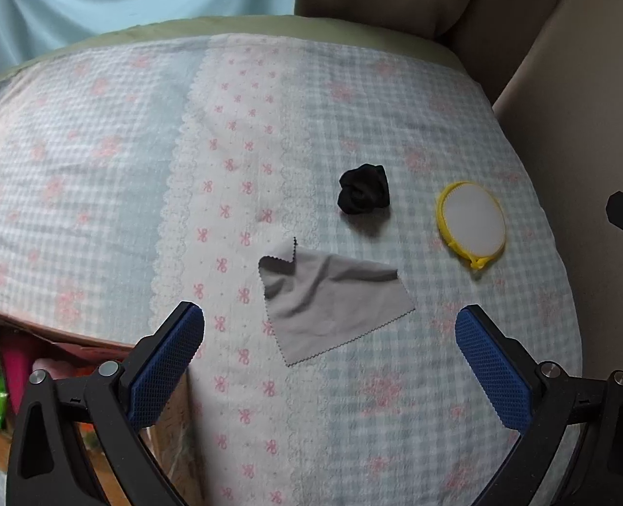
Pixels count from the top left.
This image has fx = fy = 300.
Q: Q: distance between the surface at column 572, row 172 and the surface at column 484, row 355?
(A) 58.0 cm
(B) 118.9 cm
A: (A) 58.0 cm
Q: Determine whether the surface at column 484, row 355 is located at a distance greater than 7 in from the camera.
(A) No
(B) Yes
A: (A) No
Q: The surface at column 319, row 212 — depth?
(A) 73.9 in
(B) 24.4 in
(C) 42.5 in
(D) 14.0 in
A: (D) 14.0 in
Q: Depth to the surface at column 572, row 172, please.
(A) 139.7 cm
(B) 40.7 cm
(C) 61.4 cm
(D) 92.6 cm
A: (B) 40.7 cm
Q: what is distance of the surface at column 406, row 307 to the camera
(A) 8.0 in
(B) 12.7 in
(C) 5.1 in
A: (B) 12.7 in
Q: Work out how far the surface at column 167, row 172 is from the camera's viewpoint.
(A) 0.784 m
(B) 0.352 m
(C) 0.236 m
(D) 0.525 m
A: (B) 0.352 m
